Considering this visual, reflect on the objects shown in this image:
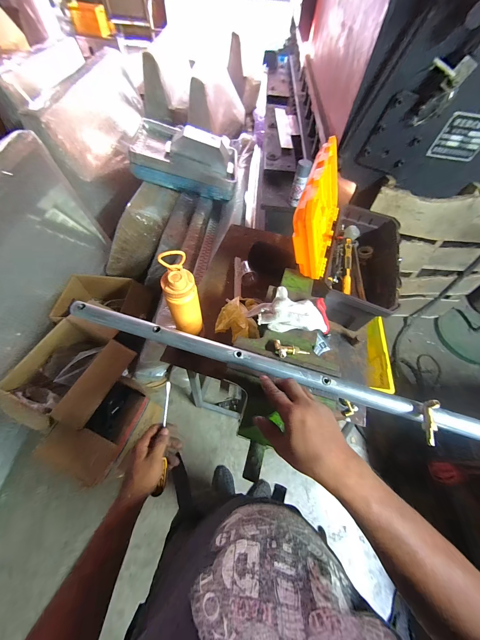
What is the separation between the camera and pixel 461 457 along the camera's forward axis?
1.05 metres

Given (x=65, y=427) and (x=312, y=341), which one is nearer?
(x=312, y=341)

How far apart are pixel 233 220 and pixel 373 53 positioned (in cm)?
76.5

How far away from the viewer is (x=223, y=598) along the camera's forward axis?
0.664ft

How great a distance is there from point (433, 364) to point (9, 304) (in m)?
2.49

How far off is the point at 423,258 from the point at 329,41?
1249 mm

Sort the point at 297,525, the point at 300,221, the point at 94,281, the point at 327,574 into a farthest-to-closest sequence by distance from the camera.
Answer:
the point at 94,281 > the point at 300,221 > the point at 297,525 > the point at 327,574

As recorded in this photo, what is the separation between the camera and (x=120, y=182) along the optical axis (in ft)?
5.66

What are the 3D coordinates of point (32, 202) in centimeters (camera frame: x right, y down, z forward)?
(-106.4, -60.5, 119.5)

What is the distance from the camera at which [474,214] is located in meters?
1.09

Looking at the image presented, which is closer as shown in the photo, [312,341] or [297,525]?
[297,525]

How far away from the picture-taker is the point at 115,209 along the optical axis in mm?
1733

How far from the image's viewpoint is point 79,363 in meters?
1.05

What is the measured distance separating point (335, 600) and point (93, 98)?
266.2 centimetres

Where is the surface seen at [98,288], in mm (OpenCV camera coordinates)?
(-867, -192, 1427)

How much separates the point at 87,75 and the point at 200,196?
1.35 meters

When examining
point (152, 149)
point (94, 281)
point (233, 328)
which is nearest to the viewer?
point (233, 328)

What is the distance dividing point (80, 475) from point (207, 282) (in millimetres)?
836

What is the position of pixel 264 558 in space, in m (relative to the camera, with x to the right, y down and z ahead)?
(0.026, 0.252, 0.246)

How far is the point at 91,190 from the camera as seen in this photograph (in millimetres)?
1530

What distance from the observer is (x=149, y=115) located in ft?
6.91

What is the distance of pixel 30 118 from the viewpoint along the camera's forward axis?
3.982 ft

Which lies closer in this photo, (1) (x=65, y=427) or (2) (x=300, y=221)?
(2) (x=300, y=221)
